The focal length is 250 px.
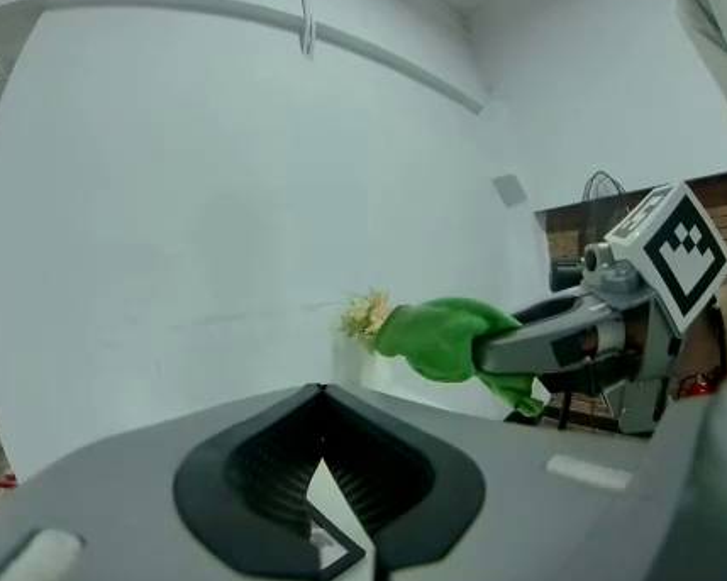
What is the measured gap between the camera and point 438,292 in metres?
1.117

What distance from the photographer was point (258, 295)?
663 millimetres

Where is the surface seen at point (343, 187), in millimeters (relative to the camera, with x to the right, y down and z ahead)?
(-63, -354, 831)

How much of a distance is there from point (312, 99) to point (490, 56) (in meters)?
1.717

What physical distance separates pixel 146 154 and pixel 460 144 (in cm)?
148.3

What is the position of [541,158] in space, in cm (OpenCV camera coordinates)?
(117.7, -80.7, 140.1)

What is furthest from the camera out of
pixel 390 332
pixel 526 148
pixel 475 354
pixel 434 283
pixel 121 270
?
pixel 526 148

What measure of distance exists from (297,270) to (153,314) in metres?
0.413

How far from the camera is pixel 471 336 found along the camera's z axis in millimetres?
177

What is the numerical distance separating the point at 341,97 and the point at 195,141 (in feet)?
1.946

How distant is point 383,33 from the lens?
3.010ft

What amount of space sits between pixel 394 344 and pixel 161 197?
0.683m

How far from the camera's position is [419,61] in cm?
105.8

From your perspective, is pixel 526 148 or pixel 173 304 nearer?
pixel 173 304

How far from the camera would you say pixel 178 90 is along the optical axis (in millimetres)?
491

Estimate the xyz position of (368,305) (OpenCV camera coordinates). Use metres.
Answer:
(0.014, 0.041, 0.699)

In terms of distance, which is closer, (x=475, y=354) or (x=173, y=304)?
(x=475, y=354)

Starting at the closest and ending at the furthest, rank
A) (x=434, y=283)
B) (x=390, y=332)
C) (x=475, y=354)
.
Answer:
(x=390, y=332) → (x=475, y=354) → (x=434, y=283)

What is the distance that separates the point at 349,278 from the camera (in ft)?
2.765

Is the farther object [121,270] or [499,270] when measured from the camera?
[499,270]

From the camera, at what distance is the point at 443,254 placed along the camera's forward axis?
114.7 cm

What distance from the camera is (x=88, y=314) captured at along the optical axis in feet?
1.311

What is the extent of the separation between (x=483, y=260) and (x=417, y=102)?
0.898 metres
